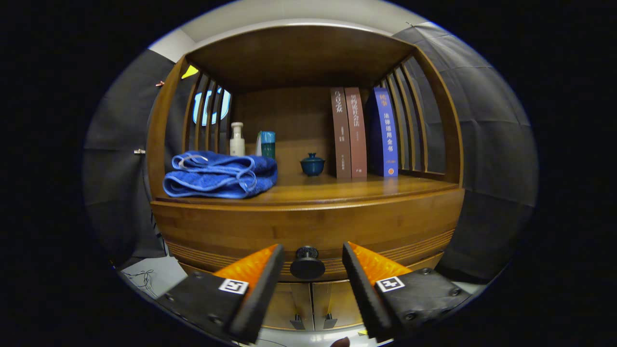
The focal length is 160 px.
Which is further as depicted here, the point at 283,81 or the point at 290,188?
the point at 283,81

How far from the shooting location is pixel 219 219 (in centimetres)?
16.3

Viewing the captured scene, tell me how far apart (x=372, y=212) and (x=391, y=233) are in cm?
4.9

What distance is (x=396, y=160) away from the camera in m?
0.343

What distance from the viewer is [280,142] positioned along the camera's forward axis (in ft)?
1.649

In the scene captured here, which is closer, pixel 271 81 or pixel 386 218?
pixel 386 218

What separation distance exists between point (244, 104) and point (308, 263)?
58.9 centimetres

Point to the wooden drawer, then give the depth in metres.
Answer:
(308,231), 0.170 metres

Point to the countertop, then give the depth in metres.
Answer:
(338,190), 0.231 metres

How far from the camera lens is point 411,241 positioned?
184 mm

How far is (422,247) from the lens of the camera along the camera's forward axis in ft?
0.586

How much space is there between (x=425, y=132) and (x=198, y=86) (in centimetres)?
56.8

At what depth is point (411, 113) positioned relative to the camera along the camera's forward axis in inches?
12.70

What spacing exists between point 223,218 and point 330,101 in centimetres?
52.0

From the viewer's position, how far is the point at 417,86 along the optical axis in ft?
2.118

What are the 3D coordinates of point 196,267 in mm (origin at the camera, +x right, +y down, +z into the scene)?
(-183, 160, 159)

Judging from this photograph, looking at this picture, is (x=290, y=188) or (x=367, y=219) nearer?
(x=367, y=219)

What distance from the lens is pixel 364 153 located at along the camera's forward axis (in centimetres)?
35.8

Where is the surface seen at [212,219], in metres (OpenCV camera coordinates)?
(-0.123, 0.056, 0.163)
